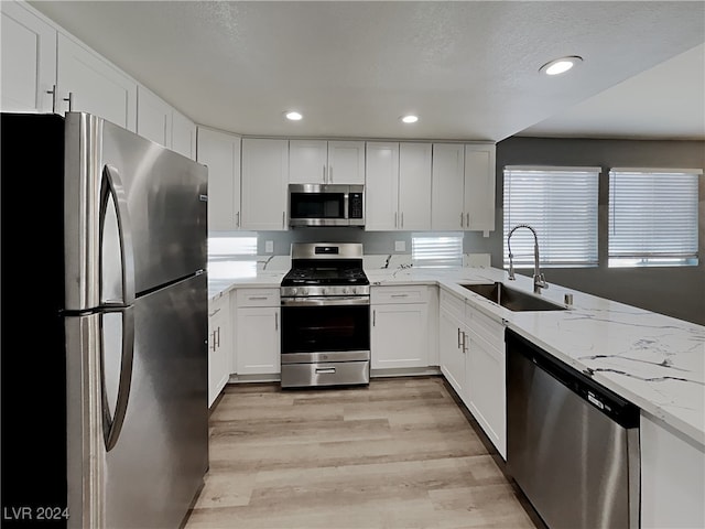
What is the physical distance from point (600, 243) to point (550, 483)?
11.8 feet

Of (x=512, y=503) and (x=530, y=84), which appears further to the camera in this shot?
(x=530, y=84)

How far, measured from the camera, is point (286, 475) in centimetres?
204

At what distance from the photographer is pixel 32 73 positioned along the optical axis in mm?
1442

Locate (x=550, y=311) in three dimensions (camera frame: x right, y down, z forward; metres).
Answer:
(1.13, 0.27, 2.08)

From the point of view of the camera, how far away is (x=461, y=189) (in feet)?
12.3

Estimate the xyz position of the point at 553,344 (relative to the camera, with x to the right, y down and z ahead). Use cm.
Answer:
(80, 32, 145)

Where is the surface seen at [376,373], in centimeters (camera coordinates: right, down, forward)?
(22, 101, 338)

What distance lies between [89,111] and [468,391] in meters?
2.75

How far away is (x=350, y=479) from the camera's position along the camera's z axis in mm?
2002

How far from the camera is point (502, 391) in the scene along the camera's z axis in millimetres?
1967

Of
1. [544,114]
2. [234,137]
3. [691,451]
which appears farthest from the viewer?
[234,137]

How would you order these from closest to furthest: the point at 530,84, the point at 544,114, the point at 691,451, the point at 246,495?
the point at 691,451 < the point at 246,495 < the point at 530,84 < the point at 544,114

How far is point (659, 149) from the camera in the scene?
4.24 meters

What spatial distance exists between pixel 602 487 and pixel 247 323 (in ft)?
8.63

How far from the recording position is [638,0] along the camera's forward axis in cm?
142

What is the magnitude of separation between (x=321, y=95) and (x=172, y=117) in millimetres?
1136

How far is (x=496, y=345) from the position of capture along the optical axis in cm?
204

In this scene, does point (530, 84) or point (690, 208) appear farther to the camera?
point (690, 208)

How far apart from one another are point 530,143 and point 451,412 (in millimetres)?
3103

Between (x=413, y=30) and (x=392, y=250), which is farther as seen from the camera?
(x=392, y=250)

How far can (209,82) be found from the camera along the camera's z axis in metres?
2.23

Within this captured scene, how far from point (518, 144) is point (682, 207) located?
2.18 metres
